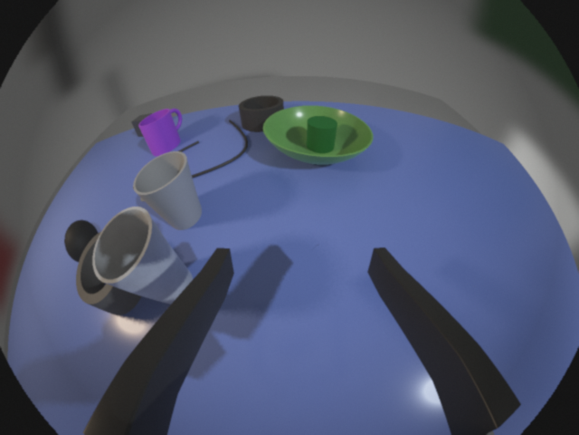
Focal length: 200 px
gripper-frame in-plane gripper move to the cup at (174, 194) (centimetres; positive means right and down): -13, -3
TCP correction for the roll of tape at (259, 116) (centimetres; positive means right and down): -7, -12
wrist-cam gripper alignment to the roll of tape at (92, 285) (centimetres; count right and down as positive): -26, 6
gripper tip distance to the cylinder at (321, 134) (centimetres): 23
